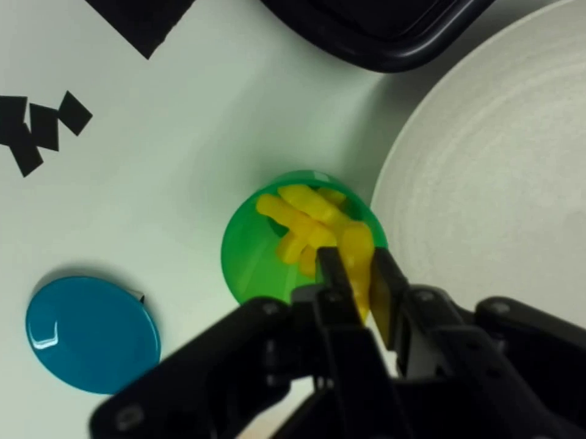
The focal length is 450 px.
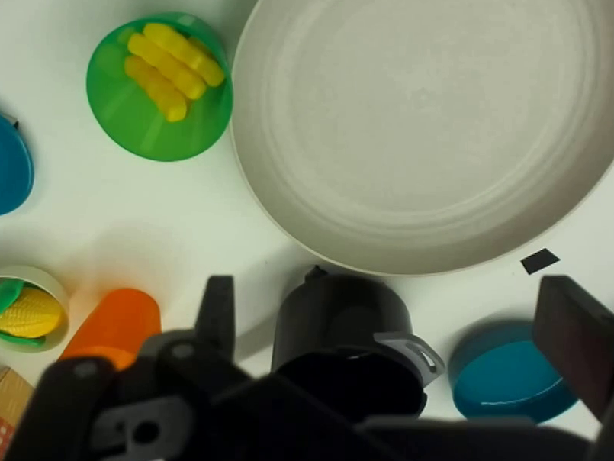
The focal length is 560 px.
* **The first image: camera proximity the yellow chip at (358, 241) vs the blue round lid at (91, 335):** the yellow chip
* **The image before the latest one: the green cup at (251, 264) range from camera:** 23.9 cm
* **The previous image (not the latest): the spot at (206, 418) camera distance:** 8.6 cm
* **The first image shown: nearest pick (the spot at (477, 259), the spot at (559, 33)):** the spot at (559, 33)
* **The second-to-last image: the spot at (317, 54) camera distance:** 25.3 cm
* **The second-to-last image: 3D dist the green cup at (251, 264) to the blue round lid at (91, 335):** 15.2 cm
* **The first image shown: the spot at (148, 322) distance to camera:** 30.2 cm
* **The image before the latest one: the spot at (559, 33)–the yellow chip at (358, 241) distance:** 15.8 cm
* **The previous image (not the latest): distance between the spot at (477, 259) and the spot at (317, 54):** 15.6 cm
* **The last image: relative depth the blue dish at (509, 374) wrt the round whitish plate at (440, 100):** 13.1 cm
